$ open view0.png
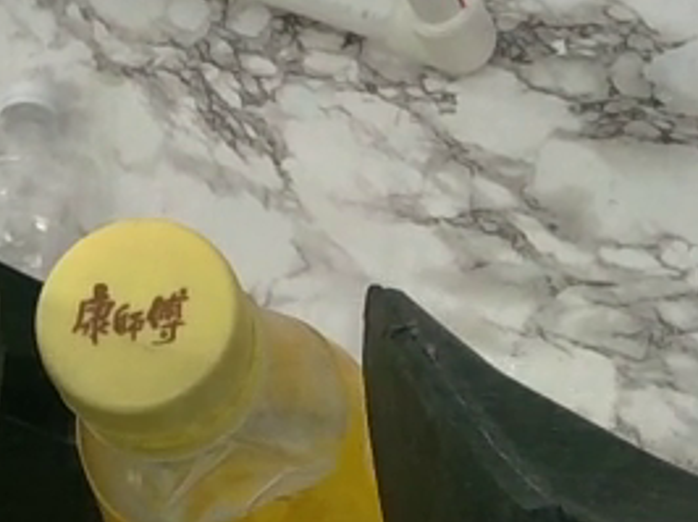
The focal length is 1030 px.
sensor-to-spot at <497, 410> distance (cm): 10.0
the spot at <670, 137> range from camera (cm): 46.4
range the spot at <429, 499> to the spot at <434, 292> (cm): 38.1
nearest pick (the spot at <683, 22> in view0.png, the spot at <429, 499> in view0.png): spot at <429, 499> in view0.png
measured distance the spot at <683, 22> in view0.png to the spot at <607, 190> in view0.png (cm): 8.7
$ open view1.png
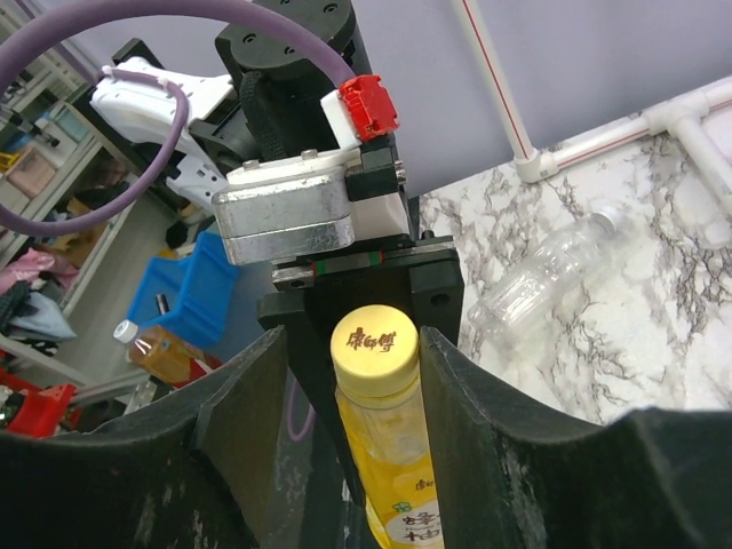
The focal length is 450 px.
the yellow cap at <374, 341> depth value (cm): 14.5
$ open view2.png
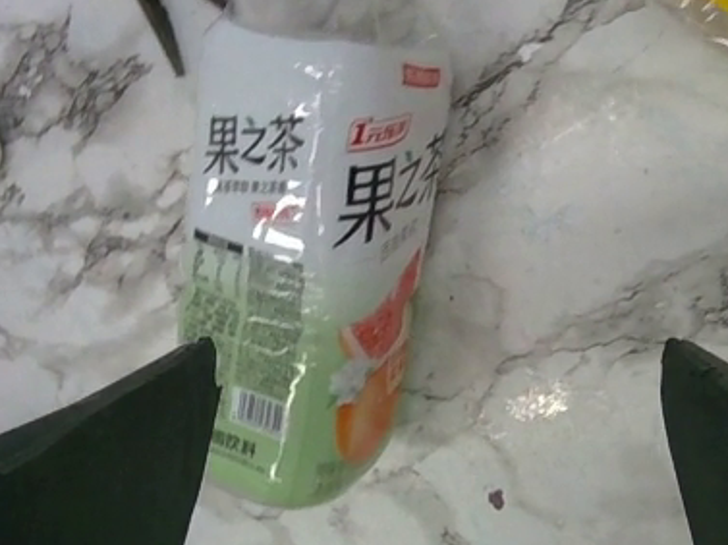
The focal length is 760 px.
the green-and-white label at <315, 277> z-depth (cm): 25.9
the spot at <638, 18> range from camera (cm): 25.3
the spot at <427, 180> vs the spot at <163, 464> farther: spot at <427, 180>
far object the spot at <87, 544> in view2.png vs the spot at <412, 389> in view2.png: spot at <412, 389> in view2.png
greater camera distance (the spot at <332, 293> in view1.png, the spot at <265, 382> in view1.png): spot at <332, 293> in view1.png
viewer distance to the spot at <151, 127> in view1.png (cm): 36.3
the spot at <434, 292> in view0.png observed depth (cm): 48.0
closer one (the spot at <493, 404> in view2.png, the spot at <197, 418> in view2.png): spot at <197, 418> in view2.png
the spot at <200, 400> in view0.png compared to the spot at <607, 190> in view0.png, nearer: spot at <200, 400> in view0.png
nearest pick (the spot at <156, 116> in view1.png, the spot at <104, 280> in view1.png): spot at <156, 116> in view1.png
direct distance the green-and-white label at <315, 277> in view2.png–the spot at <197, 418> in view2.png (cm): 11.7
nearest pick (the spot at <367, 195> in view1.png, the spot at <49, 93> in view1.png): spot at <367, 195> in view1.png
